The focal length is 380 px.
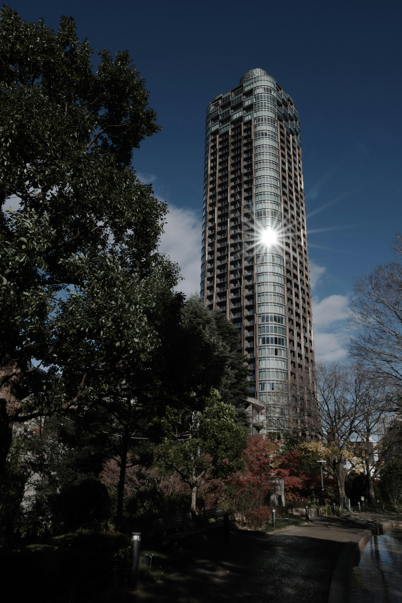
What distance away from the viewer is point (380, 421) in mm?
27969

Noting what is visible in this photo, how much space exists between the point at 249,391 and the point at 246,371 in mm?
2117

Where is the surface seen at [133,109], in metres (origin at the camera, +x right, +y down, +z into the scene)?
(-2.26, -6.40, 12.74)

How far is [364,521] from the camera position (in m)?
21.8

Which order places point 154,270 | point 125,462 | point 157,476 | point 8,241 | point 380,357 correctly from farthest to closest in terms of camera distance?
point 157,476 > point 380,357 > point 125,462 > point 154,270 > point 8,241

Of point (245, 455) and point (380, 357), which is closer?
point (380, 357)

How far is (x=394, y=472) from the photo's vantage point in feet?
124

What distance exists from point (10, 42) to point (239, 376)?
35.3 metres

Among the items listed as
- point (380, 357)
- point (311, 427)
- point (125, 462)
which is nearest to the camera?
point (125, 462)

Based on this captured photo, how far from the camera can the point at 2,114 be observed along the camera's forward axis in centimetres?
806

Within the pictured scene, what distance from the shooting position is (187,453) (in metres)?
15.8

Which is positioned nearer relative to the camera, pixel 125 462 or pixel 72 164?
pixel 72 164

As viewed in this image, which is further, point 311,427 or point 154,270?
point 311,427

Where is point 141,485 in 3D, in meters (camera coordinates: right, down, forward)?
(-3.28, 10.11, 21.02)

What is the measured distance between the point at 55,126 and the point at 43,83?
3633 mm

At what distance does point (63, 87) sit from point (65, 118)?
3.02m

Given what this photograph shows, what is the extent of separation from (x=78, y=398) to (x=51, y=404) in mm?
984

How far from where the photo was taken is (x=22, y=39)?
10.2m

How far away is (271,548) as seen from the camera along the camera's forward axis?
39.9 ft

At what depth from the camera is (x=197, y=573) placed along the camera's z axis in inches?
347

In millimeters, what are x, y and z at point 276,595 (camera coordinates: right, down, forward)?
(1491, 5798, 7527)

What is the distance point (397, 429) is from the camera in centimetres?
1830

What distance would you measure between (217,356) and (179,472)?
531 centimetres
